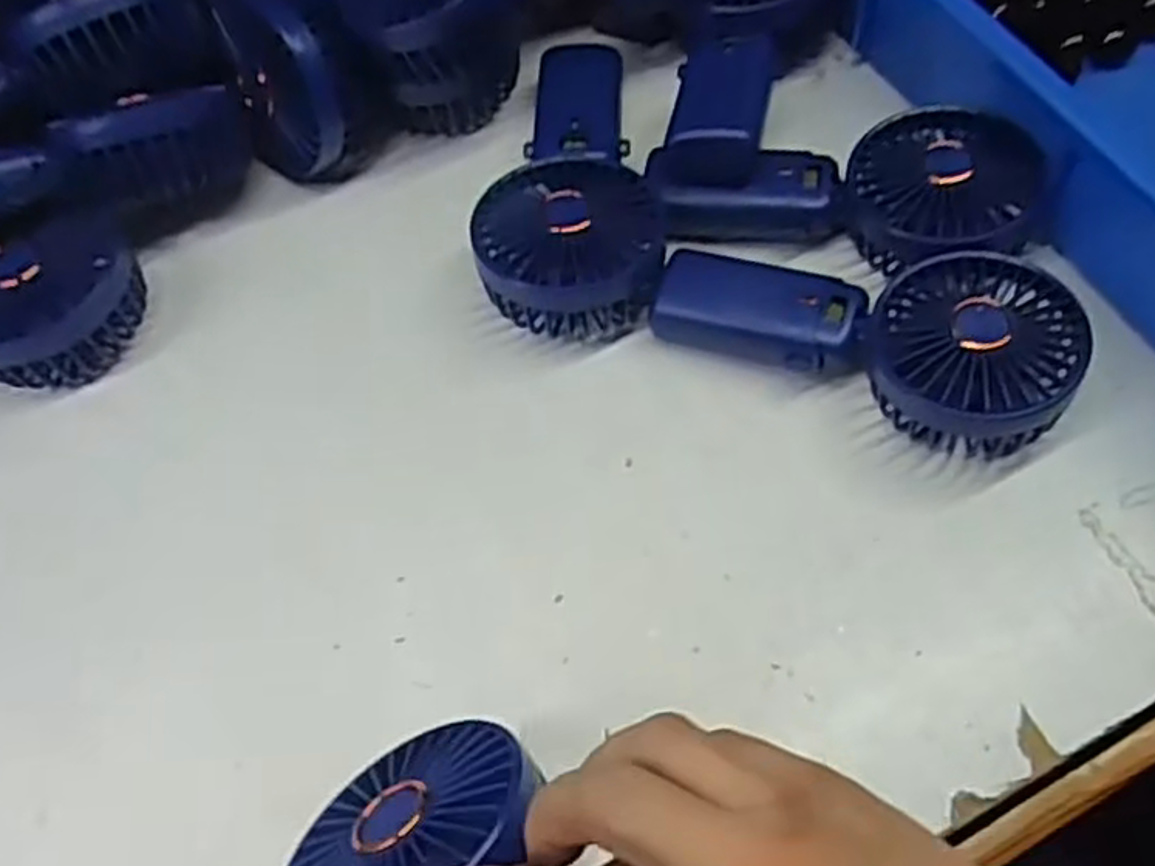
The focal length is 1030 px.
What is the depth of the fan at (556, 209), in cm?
50.0
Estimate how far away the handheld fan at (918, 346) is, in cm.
44.5
